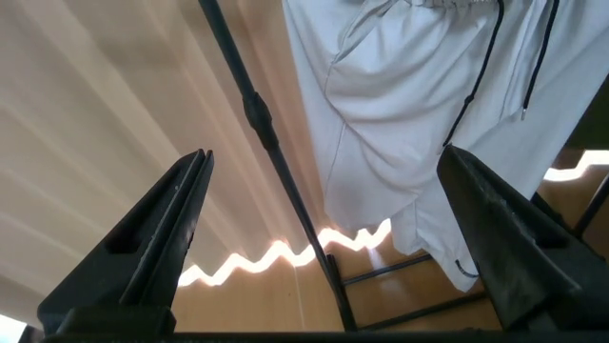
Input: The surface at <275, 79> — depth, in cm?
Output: 72.7
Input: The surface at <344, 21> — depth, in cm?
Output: 42.6
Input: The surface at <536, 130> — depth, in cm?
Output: 38.7
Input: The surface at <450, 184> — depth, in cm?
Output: 14.7
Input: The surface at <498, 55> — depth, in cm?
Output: 33.7
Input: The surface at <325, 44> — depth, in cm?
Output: 46.1
